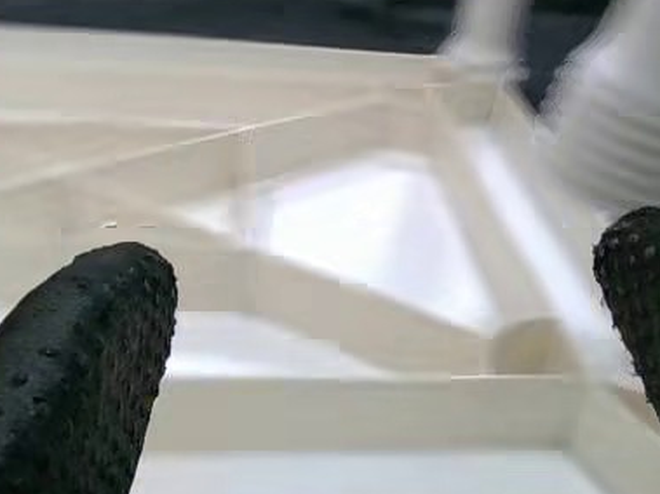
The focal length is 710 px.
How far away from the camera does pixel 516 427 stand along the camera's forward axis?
0.677 ft

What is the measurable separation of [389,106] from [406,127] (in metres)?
0.014

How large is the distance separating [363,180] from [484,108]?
0.093 metres

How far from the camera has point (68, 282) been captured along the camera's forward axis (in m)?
0.082

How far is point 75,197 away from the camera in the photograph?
27.2cm

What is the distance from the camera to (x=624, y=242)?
0.095 metres

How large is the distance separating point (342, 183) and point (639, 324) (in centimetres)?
23.7

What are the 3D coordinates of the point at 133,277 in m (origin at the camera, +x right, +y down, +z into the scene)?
(-0.024, 0.004, 0.088)

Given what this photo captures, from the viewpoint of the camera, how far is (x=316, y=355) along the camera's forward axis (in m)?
0.233

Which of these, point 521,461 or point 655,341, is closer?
point 655,341

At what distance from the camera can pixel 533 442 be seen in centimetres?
21.0

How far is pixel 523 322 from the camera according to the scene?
0.722ft

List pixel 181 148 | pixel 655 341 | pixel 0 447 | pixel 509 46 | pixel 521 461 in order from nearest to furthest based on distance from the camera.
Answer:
pixel 0 447, pixel 655 341, pixel 521 461, pixel 181 148, pixel 509 46

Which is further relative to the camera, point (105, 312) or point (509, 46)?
point (509, 46)

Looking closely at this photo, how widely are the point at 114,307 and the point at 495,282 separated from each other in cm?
20.1

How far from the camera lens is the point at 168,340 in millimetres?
97

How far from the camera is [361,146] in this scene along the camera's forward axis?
0.349 metres

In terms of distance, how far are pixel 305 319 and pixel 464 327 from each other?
0.174ft

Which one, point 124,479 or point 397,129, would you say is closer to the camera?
point 124,479

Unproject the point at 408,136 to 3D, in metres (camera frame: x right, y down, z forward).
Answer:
(0.040, -0.057, 0.360)

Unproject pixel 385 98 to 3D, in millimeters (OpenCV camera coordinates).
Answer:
(29, -78, 363)

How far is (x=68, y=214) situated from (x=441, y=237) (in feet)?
0.488

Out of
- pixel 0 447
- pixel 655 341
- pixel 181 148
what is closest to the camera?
pixel 0 447
